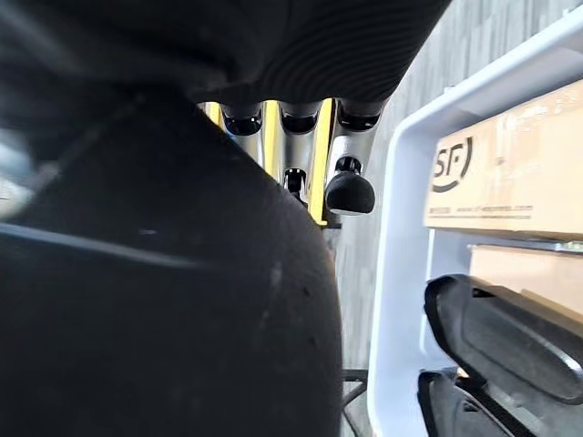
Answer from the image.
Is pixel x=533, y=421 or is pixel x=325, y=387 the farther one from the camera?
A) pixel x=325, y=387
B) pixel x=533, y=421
B
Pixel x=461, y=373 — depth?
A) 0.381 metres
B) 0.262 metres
A
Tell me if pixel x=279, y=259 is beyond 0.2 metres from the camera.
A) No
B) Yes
A
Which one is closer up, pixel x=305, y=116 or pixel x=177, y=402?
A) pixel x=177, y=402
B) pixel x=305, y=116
A
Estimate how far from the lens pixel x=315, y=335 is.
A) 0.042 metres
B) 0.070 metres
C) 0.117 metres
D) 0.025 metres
B
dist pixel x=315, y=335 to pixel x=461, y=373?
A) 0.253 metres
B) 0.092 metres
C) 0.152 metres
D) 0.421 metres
D
